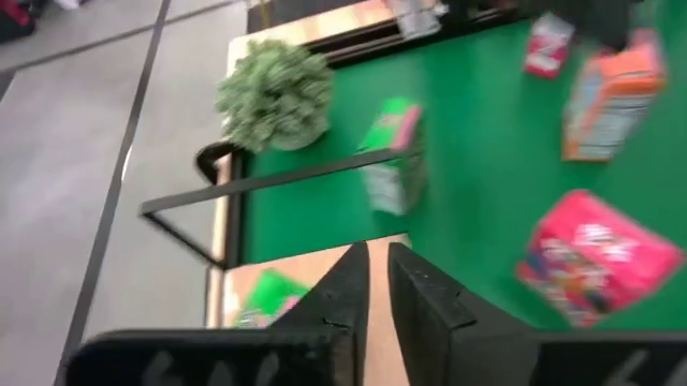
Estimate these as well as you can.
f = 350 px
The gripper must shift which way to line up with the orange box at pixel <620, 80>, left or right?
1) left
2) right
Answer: 2) right
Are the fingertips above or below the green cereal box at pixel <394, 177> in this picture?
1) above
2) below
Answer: 2) below
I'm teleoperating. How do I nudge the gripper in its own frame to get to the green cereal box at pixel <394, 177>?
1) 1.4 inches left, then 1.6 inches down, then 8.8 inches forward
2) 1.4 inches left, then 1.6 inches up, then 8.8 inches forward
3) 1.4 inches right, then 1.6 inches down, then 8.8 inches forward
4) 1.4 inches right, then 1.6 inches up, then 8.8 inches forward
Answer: 3) 1.4 inches right, then 1.6 inches down, then 8.8 inches forward
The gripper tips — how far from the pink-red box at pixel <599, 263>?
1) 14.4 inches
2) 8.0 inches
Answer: 2) 8.0 inches
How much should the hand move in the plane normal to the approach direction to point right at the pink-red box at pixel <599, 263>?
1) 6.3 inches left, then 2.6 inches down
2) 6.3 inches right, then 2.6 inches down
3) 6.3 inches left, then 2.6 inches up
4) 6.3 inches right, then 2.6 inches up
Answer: 2) 6.3 inches right, then 2.6 inches down
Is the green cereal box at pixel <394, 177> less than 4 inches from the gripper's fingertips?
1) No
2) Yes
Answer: 1) No
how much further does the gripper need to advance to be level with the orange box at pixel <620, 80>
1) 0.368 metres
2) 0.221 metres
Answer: 2) 0.221 metres
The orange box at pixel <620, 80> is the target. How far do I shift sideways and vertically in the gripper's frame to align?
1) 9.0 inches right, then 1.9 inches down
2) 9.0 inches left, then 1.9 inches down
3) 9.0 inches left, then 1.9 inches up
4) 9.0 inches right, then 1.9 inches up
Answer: 4) 9.0 inches right, then 1.9 inches up
